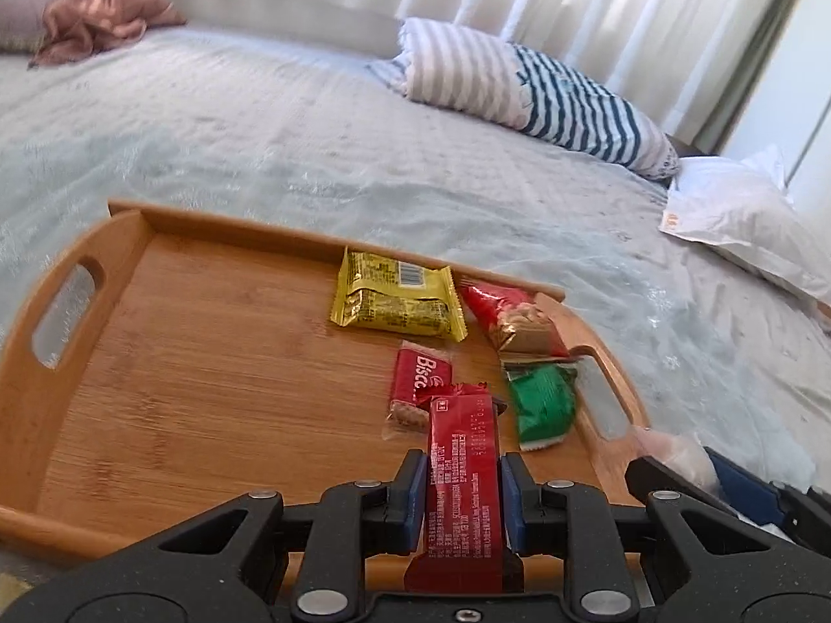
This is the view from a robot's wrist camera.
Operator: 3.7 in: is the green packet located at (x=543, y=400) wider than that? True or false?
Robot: false
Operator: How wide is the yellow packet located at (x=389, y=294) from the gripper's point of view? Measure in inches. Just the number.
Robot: 3.3
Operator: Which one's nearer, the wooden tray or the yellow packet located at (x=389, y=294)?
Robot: wooden tray
